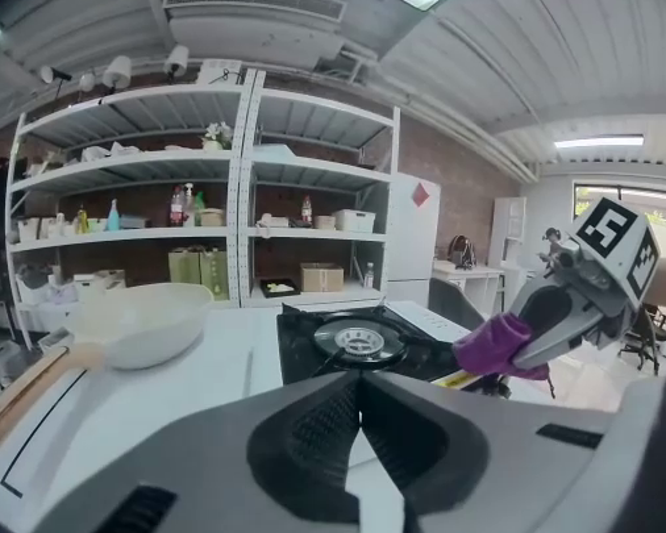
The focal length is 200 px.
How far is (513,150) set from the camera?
8.164ft

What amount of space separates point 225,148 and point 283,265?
1057 mm

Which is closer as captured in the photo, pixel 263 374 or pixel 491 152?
pixel 263 374

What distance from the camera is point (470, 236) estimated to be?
2.647 meters

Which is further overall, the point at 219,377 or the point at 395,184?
the point at 395,184

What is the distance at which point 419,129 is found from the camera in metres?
2.066

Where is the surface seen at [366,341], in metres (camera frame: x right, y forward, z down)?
(0.047, 0.270, 0.108)

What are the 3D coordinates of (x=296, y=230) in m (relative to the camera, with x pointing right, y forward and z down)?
(-0.218, 1.184, -0.213)

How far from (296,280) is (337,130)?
1.299 meters

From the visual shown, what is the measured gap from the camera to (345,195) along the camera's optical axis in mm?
1884

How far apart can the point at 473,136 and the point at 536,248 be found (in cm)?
264.0

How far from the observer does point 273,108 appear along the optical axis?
1.158 metres

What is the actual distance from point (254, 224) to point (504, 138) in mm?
3898

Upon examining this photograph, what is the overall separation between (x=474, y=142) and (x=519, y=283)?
2246 millimetres

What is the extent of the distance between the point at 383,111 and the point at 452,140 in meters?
1.155

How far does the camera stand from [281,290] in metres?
1.287

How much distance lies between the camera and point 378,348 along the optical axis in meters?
0.243

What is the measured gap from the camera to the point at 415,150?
2.097 m

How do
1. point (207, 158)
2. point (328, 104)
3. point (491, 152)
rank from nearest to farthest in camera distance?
point (207, 158)
point (328, 104)
point (491, 152)

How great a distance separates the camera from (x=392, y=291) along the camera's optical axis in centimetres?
158.0

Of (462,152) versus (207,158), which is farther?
(462,152)

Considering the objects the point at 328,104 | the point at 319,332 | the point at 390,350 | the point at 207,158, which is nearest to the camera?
the point at 390,350

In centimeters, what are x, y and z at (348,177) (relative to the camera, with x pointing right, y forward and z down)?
(10.0, 135.8, -64.1)
